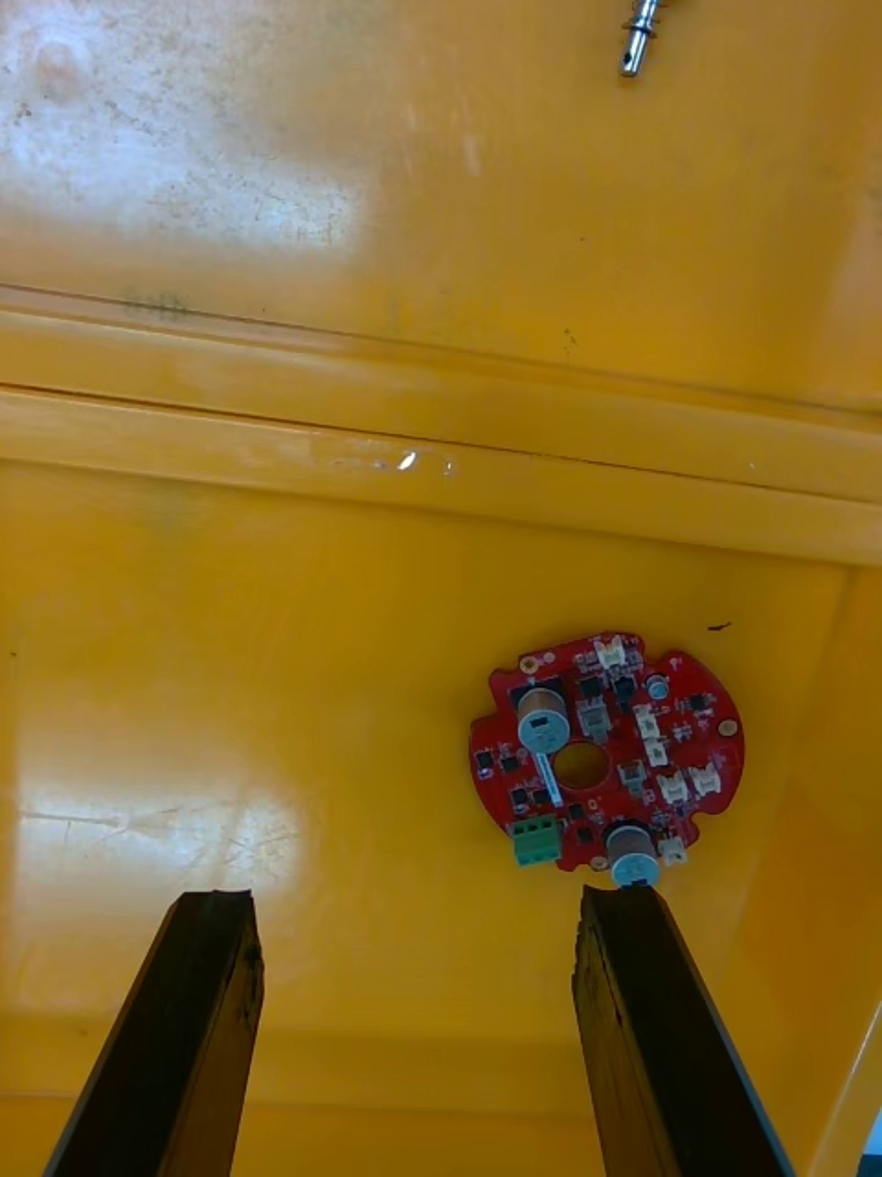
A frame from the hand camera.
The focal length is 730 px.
### Tell me the distance from the viewpoint to the circuit board. Tell me briefly.
Seen from the camera, the circuit board lies at a depth of 0.237 meters.

### Give your best guess for how wide the circuit board is. Tell me briefly.
The circuit board is roughly 0.091 meters across.

